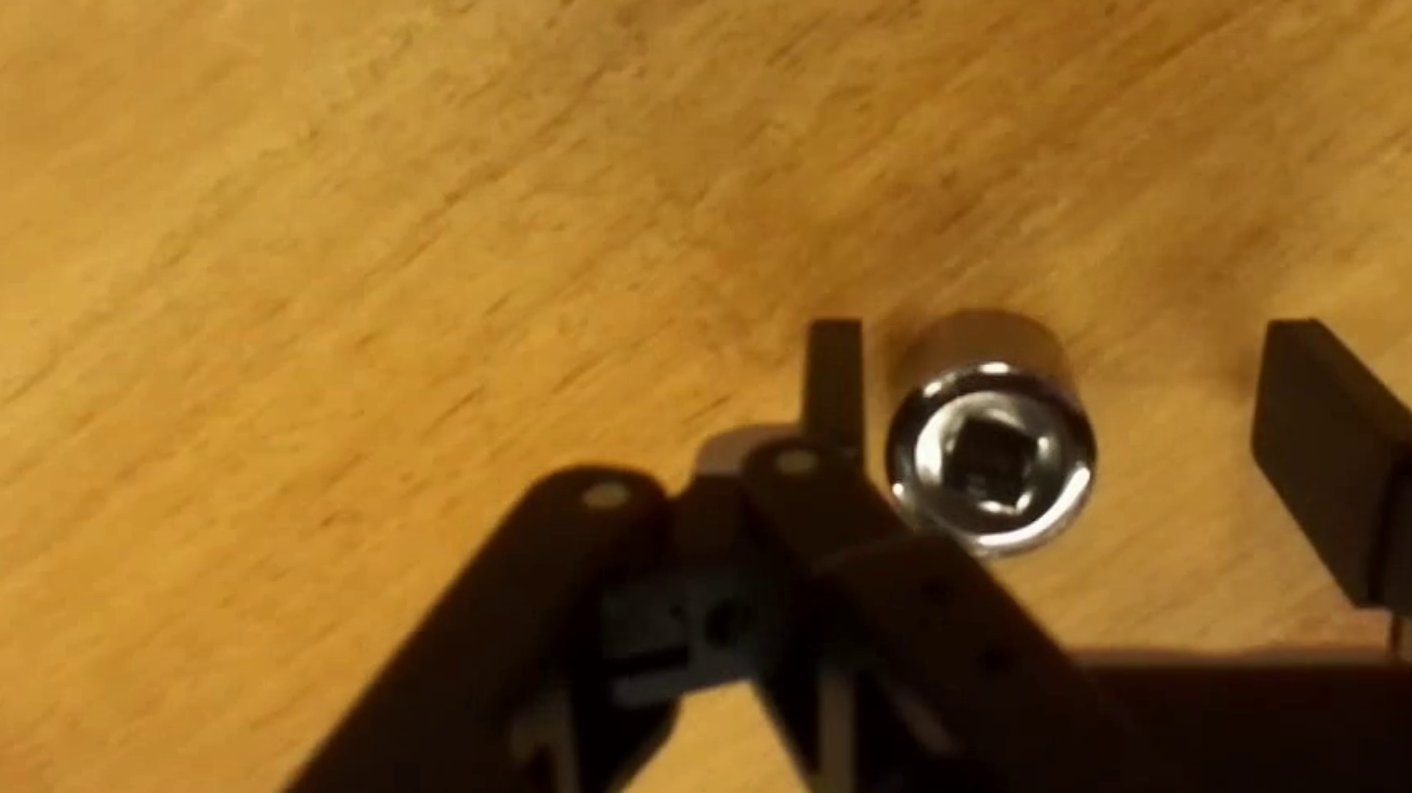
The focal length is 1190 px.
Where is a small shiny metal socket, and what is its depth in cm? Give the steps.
Location: (989, 438)
Endpoints: (888, 433), (1091, 433)
Span in the image = 1091 − 888 = 203 px
Real span ≈ 2.6 cm
Distance = focal length × real span ÷ span in the image = 1190 × 2.6 ÷ 203 = 15.2 cm
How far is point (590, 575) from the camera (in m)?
0.102
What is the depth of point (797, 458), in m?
0.121
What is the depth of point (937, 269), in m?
0.176
